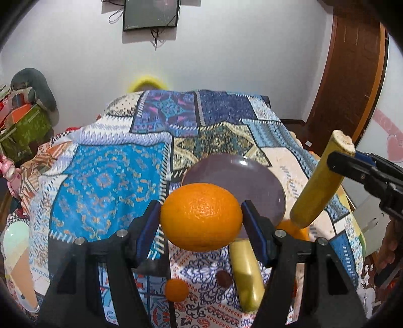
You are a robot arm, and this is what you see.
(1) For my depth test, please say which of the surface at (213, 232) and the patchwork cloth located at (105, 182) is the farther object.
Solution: The patchwork cloth located at (105, 182).
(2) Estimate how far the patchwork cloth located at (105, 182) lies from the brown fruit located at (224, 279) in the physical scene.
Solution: ~25.2 centimeters.
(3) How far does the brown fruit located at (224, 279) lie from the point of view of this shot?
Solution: ~16.6 centimeters.
